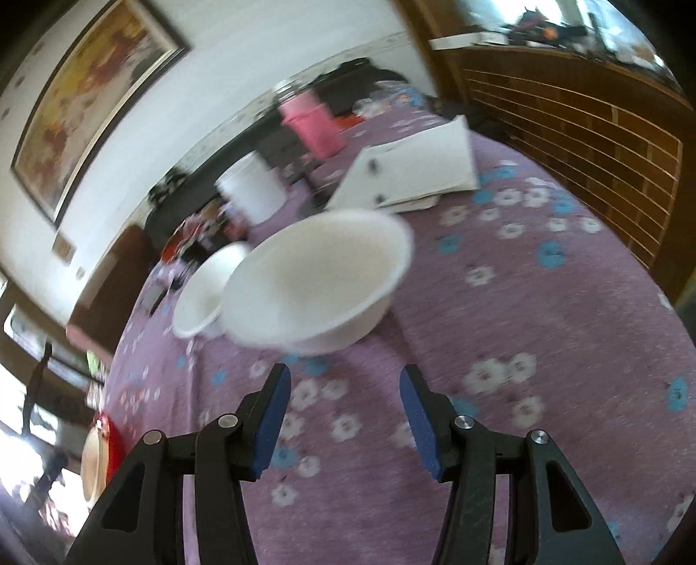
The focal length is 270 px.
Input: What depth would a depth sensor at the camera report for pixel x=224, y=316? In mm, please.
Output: 186 mm
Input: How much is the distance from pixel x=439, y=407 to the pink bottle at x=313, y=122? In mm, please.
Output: 501 mm
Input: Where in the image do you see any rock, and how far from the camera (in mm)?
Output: Rock not visible
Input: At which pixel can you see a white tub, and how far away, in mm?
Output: x=255, y=191, 389 mm
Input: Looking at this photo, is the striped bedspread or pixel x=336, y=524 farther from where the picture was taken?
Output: Not visible
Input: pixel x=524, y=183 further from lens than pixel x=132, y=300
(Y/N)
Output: N
